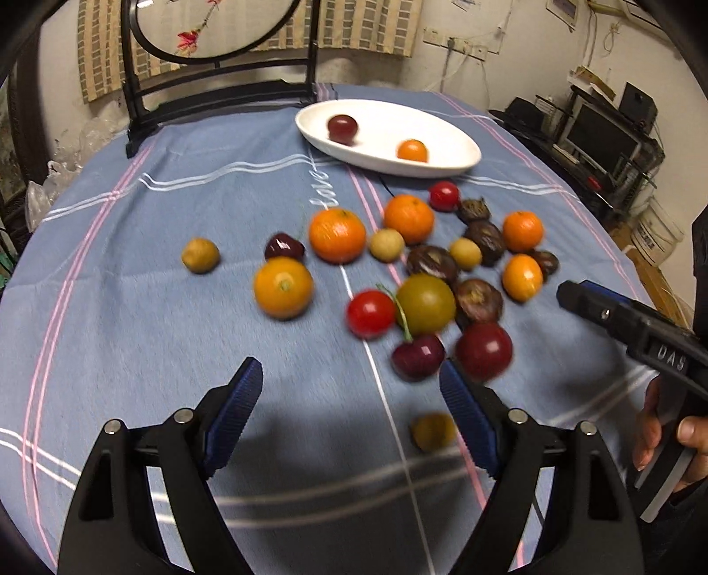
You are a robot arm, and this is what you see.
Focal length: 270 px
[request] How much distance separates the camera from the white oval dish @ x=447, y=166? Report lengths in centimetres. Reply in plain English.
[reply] It's roughly 25.3 centimetres from the lens.
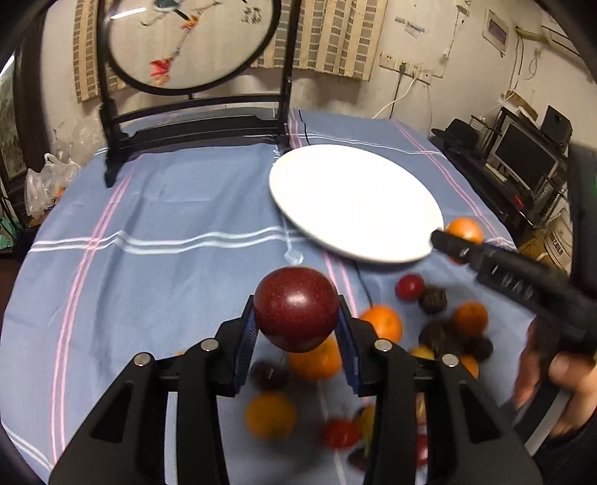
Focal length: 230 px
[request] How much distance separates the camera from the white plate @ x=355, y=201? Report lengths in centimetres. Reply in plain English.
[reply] It's roughly 32.4 centimetres from the lens.
